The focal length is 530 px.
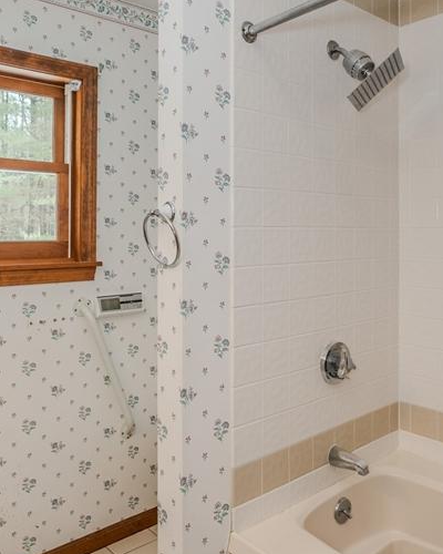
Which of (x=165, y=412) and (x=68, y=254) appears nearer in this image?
(x=165, y=412)

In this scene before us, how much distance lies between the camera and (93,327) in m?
2.43

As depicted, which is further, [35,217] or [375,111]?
[35,217]

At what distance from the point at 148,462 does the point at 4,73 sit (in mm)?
1925

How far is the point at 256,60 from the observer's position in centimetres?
149

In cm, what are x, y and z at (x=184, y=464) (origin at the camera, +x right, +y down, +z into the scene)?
(-10, 49, 140)

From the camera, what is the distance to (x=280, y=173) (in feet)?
5.15

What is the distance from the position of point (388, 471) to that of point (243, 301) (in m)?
0.89

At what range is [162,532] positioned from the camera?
150 cm

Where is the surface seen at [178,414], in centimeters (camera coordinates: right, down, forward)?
(-11, 36, 139)

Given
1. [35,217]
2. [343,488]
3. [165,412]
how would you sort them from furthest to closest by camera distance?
[35,217] → [343,488] → [165,412]

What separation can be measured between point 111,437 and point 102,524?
15.9 inches

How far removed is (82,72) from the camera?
7.73ft

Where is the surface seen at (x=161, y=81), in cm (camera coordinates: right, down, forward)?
(-16, -53, 143)

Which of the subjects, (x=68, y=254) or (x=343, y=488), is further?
(x=68, y=254)

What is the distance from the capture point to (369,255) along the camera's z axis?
190 centimetres

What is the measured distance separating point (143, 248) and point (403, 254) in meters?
1.24

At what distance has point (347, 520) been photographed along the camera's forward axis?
172cm

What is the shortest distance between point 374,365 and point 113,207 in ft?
4.51

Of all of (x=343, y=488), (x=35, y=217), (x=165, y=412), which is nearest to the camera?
(x=165, y=412)

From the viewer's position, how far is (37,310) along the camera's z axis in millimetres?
2288

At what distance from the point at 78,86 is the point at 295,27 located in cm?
118

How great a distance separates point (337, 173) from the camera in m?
1.76
